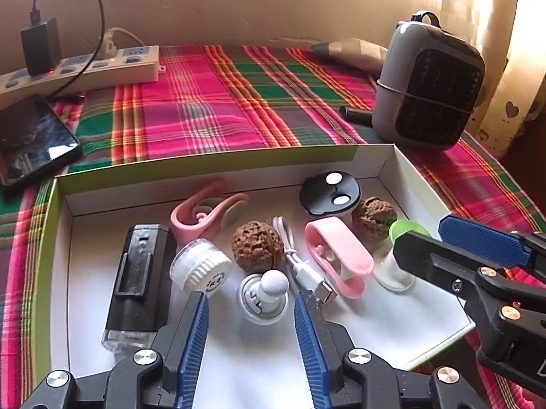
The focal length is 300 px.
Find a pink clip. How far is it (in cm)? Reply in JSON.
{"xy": [328, 236], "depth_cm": 16.1}
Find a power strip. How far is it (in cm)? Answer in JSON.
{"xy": [135, 65], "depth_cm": 28.7}
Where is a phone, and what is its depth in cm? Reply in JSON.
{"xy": [32, 143], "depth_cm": 20.2}
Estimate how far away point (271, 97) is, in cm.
31.3
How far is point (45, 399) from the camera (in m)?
0.05
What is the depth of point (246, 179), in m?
0.19
